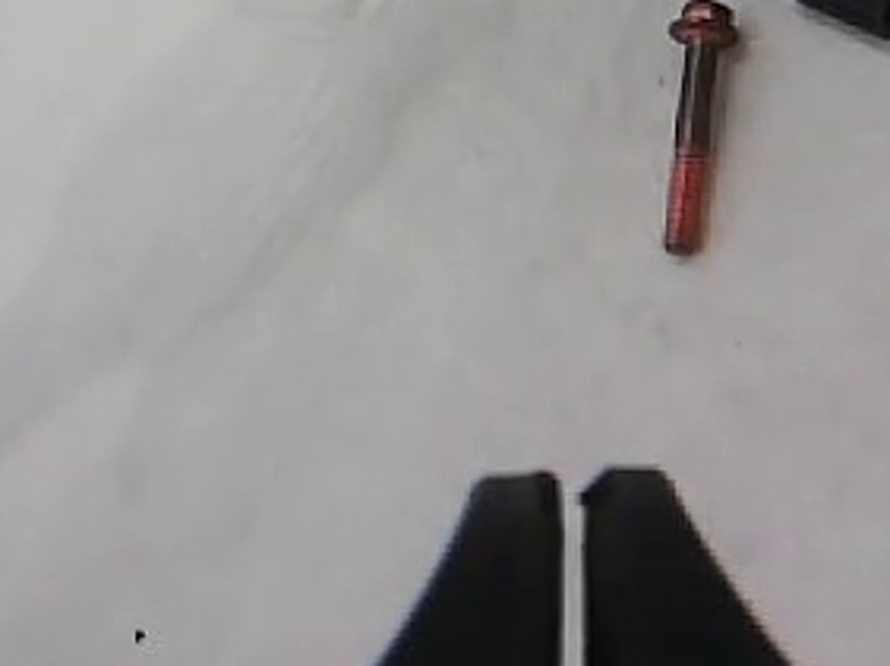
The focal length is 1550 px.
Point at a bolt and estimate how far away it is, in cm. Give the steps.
Location: (705, 26)
Opposite edges: (697, 251), (704, 2)
Span in pixels = sqrt((704 - 697)^2 + (251 - 2)^2) = 249 px
True span: about 7.1 cm
Depth = focal length * true span / span in pixels = 1550 * 7.1 / 249 = 44.2 cm
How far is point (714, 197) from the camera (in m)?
0.43
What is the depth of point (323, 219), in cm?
49.4
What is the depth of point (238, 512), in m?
0.46
